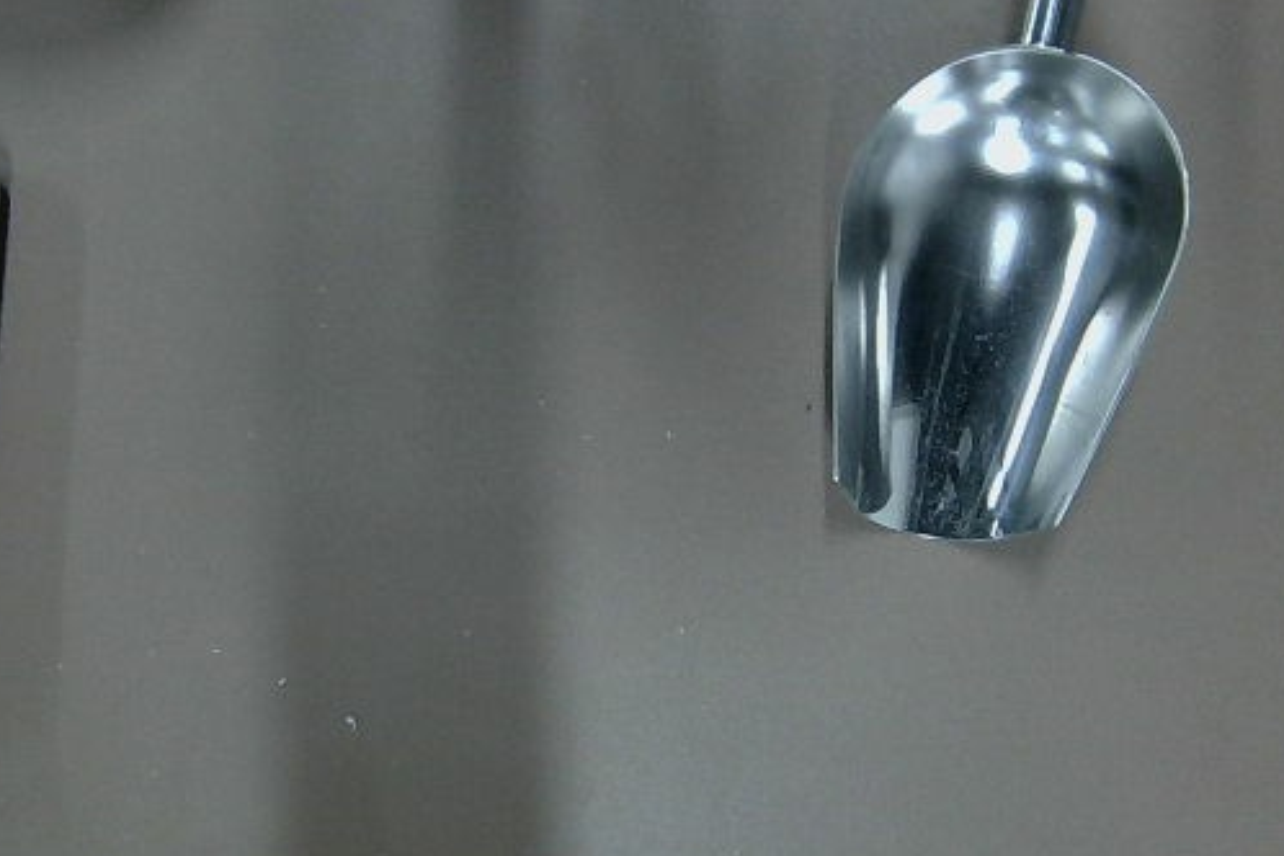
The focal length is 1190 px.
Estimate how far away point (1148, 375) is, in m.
0.37
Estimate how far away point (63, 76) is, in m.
0.41
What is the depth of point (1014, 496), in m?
0.35
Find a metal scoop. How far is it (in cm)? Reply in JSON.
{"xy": [1017, 192], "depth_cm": 34.7}
